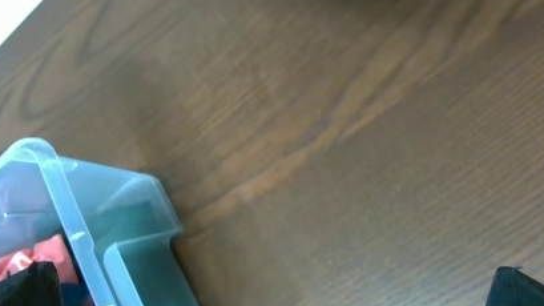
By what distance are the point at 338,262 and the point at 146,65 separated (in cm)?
26.3

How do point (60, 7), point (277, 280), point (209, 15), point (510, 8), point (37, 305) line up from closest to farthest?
point (37, 305) → point (510, 8) → point (277, 280) → point (209, 15) → point (60, 7)

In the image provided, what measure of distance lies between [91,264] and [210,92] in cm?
18.7

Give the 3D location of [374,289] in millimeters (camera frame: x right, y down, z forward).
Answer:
(77, 102, 325)

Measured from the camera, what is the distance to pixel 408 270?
317 mm

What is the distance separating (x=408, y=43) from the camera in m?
0.328

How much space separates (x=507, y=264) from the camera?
291 millimetres

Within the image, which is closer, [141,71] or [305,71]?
[305,71]

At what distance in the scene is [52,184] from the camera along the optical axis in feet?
0.923

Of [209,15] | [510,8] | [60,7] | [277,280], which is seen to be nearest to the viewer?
[510,8]

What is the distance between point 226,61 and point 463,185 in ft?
0.734

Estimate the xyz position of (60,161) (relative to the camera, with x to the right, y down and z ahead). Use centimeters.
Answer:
(-14.5, 0.6, 29.6)

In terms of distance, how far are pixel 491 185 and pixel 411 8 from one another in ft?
0.473

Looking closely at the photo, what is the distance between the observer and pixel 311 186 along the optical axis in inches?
13.81

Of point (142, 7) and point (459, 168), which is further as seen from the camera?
point (142, 7)

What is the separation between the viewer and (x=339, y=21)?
1.152ft

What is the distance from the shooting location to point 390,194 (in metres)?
0.325

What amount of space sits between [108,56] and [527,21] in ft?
1.257

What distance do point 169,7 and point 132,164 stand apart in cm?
15.9

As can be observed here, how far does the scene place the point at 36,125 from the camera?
0.488 metres

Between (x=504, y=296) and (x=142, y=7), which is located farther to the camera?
(x=142, y=7)

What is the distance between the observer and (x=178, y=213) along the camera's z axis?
0.401 meters

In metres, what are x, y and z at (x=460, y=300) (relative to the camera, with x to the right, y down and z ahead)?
(0.132, 0.102, 0.301)
